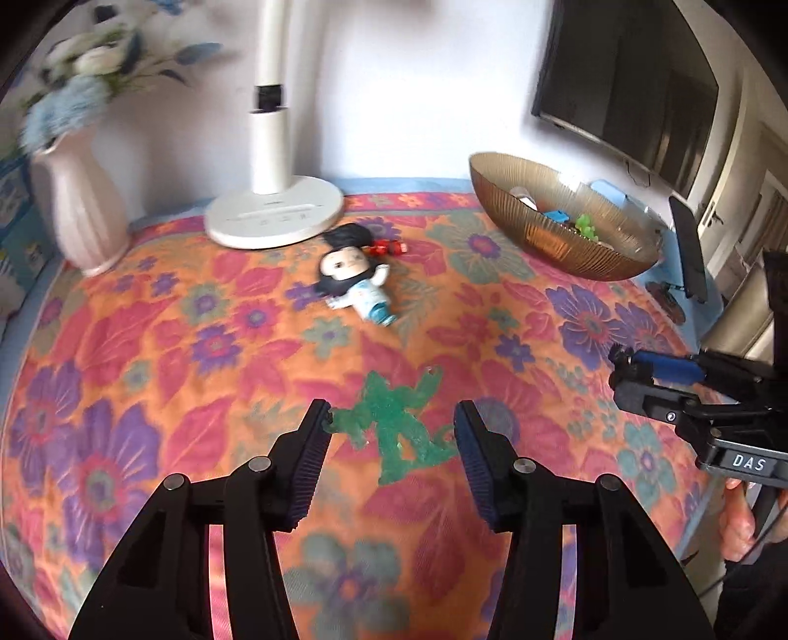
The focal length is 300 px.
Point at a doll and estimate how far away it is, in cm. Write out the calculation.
Position in the image: (351, 276)
Endpoints: (318, 281), (388, 271)
Span in pixels = √((388 − 318)² + (281 − 271)²) = 71 px
Physical span ≈ 4.9 cm
Depth = focal length × physical span / span in pixels = 300 × 4.9 / 71 = 20.7 cm
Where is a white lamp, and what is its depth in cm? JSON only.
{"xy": [285, 208], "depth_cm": 28.4}
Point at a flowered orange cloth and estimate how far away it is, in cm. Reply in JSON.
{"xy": [181, 358], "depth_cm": 16.8}
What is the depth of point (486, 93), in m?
0.36
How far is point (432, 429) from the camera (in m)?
0.16
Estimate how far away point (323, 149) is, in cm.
36.6
